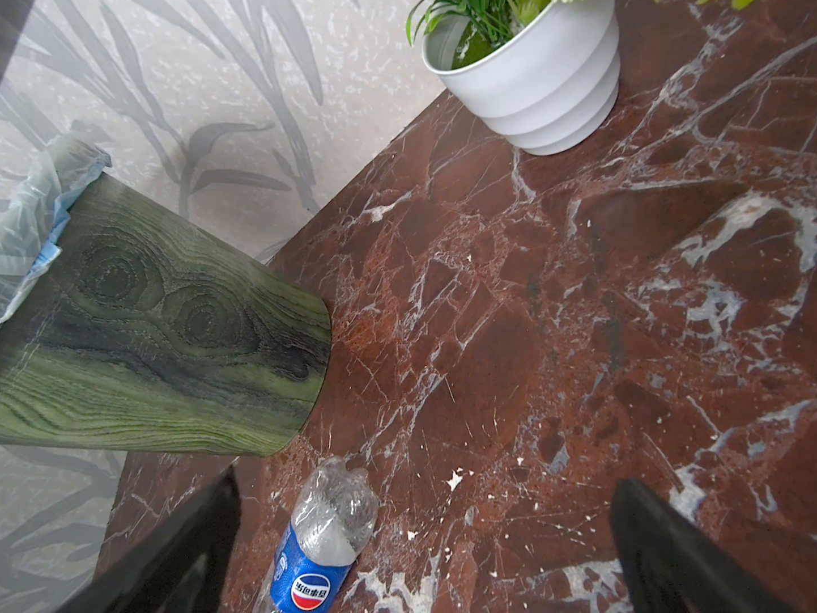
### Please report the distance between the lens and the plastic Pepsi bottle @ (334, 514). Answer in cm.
The plastic Pepsi bottle @ (334, 514) sits about 27.1 cm away.

